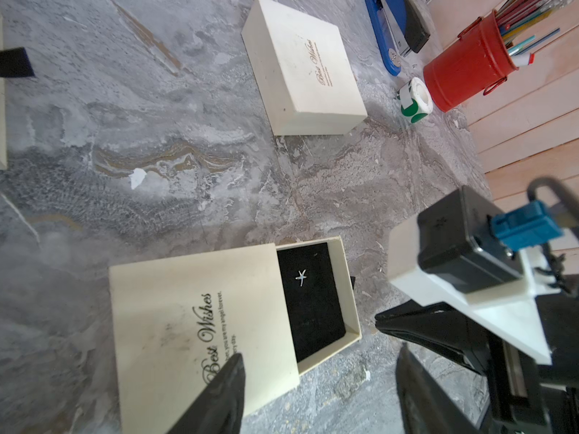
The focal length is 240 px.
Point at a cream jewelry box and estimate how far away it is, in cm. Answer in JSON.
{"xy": [190, 330], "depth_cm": 11.2}
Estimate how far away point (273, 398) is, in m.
0.13
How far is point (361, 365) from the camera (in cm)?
21.1
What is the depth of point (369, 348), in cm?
22.1
